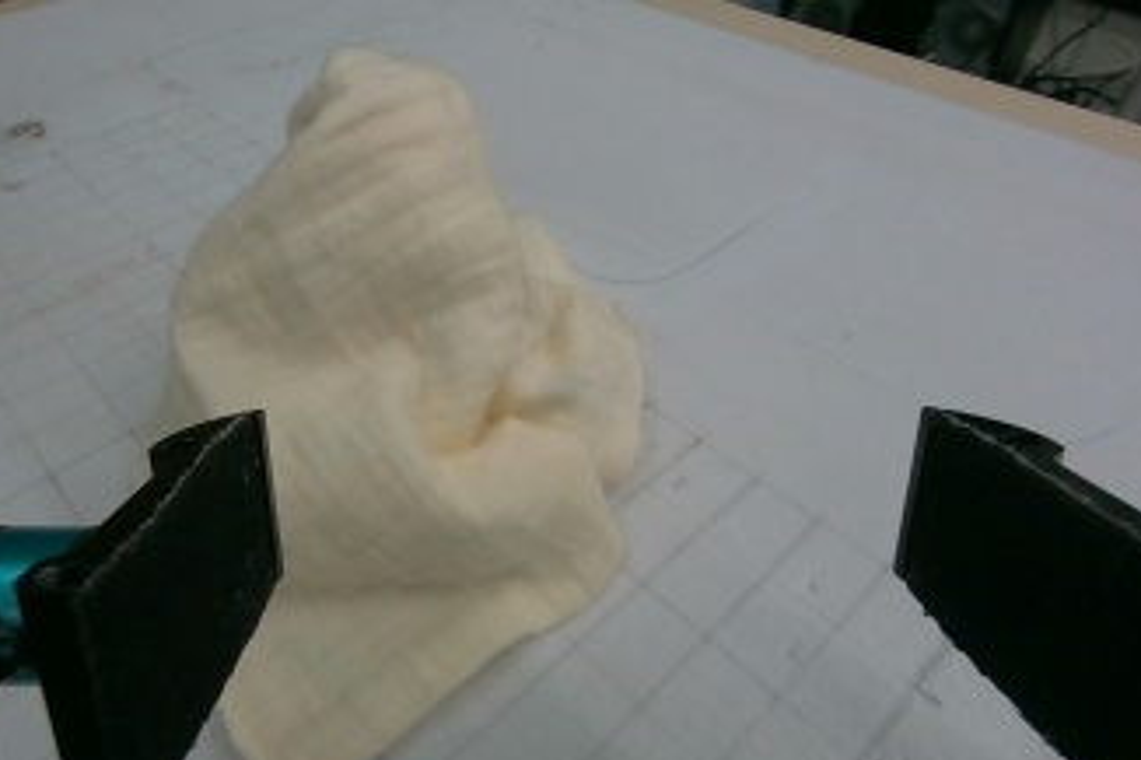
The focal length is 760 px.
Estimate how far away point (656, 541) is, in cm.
19.4
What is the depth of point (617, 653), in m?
0.173
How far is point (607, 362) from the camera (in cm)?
20.4
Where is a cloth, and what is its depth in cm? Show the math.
Position in the image: (414, 404)
Edge pixels: (212, 226), (510, 646)
Apparent size = √((510 - 212)² + (646 - 226)²) = 515 px
Physical size ≈ 11.7 cm
Distance = focal length · physical size / apparent size = 760 · 11.7 / 515 = 17.3 cm
